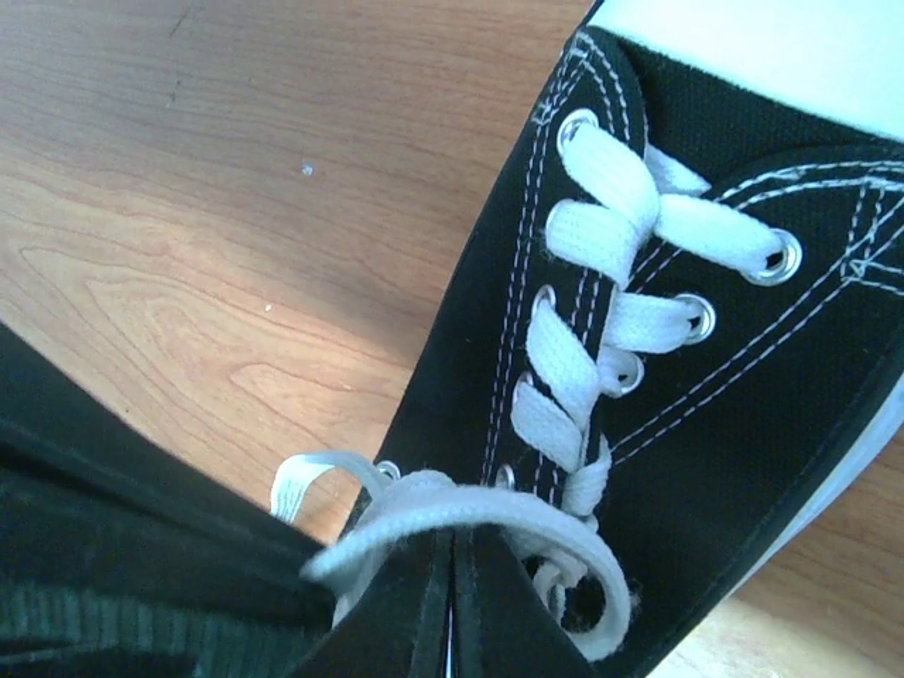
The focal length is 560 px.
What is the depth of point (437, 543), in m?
0.08
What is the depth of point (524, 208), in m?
0.11
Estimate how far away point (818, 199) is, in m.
0.09
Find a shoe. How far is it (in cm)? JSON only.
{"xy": [657, 377], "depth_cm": 10.2}
